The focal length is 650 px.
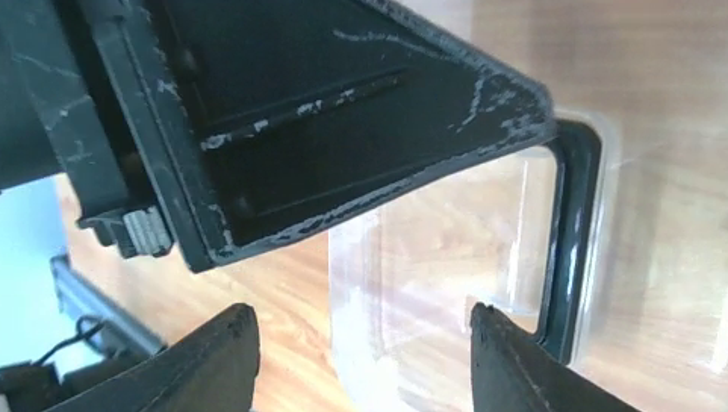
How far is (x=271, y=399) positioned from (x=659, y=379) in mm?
274

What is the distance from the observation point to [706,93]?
16.7 cm

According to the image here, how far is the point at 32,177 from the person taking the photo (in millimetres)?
149

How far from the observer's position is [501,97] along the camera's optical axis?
5.74 inches

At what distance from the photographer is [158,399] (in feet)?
0.295

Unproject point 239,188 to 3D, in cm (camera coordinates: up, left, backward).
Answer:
(0.3, 2.5, -13.4)

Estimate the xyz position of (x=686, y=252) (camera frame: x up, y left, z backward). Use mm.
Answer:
(-13, -91, -179)

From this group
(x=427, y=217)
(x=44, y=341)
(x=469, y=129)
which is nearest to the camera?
(x=469, y=129)

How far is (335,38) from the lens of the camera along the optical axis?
0.136 meters

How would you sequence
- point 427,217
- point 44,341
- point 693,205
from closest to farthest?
point 693,205 < point 427,217 < point 44,341

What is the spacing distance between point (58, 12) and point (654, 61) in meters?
0.146

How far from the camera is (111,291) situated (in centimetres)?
66.1

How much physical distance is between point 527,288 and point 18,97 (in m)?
0.166

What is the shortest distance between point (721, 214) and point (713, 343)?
0.037m

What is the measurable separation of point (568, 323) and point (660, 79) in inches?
2.91

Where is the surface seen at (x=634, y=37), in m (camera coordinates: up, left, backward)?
(0.047, -0.075, -0.180)

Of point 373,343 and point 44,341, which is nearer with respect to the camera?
point 373,343

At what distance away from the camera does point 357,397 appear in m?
0.328

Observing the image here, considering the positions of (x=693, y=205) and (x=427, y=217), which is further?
(x=427, y=217)

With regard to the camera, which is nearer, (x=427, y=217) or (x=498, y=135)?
(x=498, y=135)

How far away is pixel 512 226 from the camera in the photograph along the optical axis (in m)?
0.227

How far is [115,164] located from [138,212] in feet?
0.033

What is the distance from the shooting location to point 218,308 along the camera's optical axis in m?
0.452
